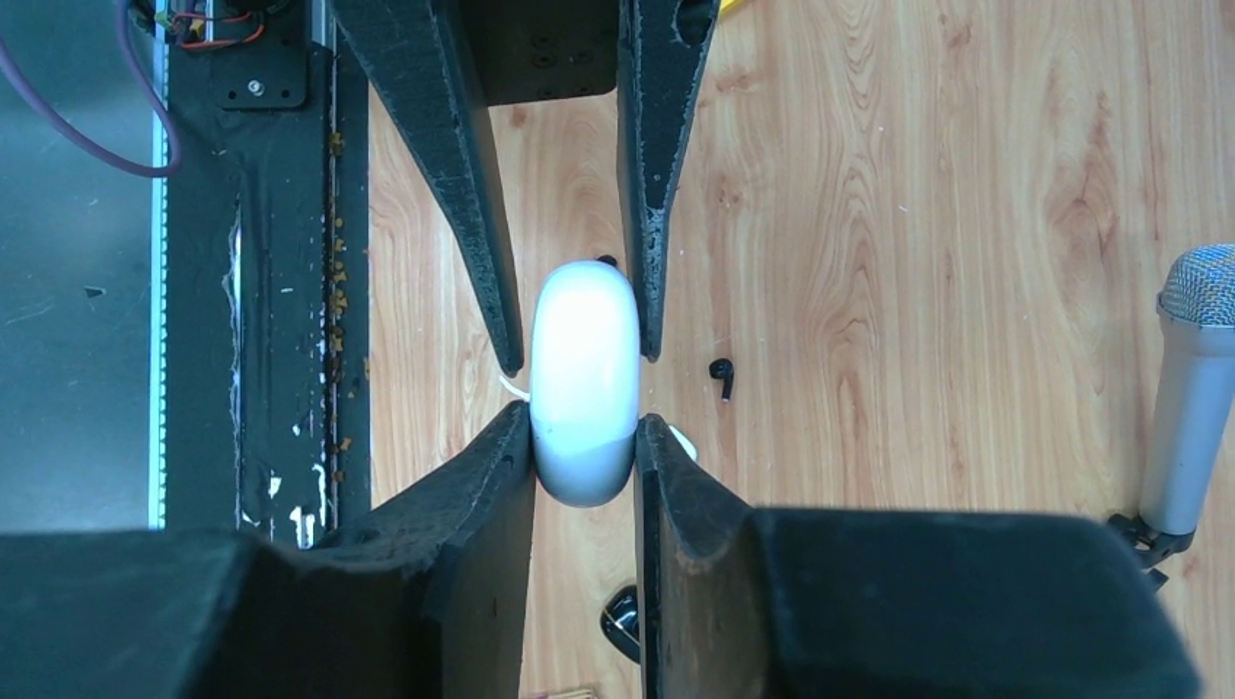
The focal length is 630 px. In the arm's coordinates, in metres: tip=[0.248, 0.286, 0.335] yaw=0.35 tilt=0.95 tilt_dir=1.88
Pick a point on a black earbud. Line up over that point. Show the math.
Black earbud: pixel (723, 367)
Going straight down, the gripper lands at: (586, 421)
Offset right in the picture: about 0.107 m
Offset up in the picture: about 0.024 m
Picture right, in the arm's axes = (cos(yaw), sin(yaw)) = (cos(0.35), sin(0.35)) = (0.939, 0.343)
Picture up, in the arm's axes = (-sin(yaw), cos(yaw)) = (-0.343, 0.939)
Move = offset right * picture right + offset up * picture up = 0.107 * (0.939, 0.343) + 0.024 * (-0.343, 0.939) = (0.092, 0.059) m
Target = tip + move = (0.248, 0.286) + (0.092, 0.059) = (0.340, 0.345) m
Distance to move = sqrt(0.092^2 + 0.059^2) = 0.109 m
Lined up before moving (within 0.02 m)? 0.109 >= 0.02, so no
